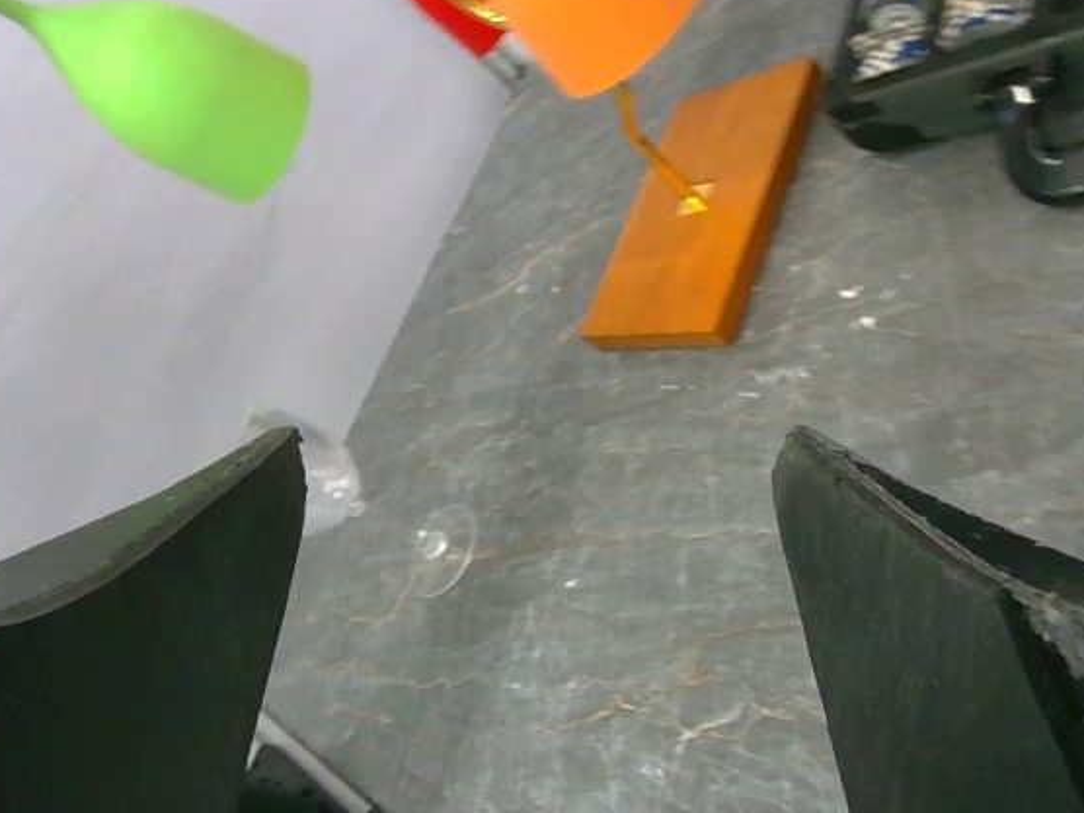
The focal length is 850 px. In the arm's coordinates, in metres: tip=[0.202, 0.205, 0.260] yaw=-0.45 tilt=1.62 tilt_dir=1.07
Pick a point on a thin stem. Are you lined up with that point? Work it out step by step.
Thin stem: pixel (14, 8)
Where the gripper would land if lowered straight down: (1056, 770)
Gap right in the image ~ -0.200 m
Gap up in the image ~ 0.269 m
Image right, in the arm's axes = (cos(yaw), sin(yaw)) = (cos(-0.45), sin(-0.45)) = (0.900, -0.435)
Image up, in the arm's axes = (-sin(yaw), cos(yaw)) = (0.435, 0.900)
Move = gap right * image right + gap up * image up = -0.200 * (0.900, -0.435) + 0.269 * (0.435, 0.900) = (-0.063, 0.329) m
Goal = tip + move = (0.202, 0.205) + (-0.063, 0.329) = (0.139, 0.534) m
Distance to move = sqrt((-0.063)**2 + 0.329**2) = 0.335 m
Lined up (within 0.02 m)? 0.335 >= 0.02, so no
